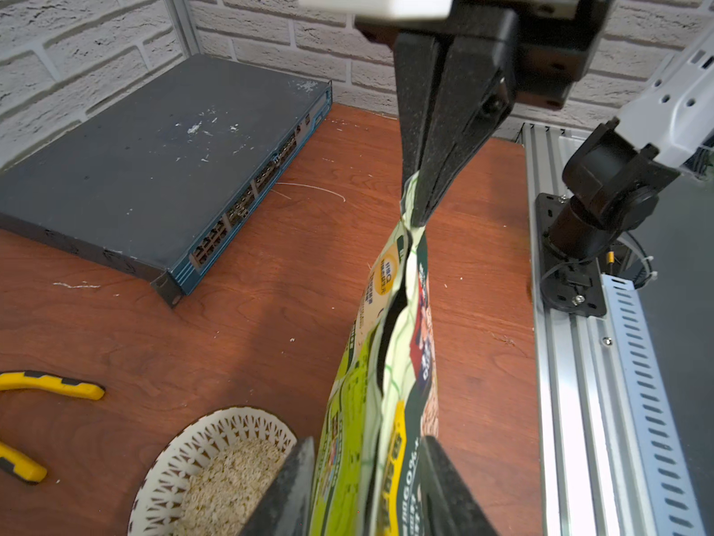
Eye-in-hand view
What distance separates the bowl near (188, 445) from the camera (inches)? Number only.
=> 9.2
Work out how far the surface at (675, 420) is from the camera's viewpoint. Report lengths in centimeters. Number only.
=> 28.7
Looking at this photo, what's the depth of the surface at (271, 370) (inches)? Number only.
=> 12.2
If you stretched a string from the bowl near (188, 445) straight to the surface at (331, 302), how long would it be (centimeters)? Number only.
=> 18.2
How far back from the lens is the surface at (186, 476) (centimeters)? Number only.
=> 23.5
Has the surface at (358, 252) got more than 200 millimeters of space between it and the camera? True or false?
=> True
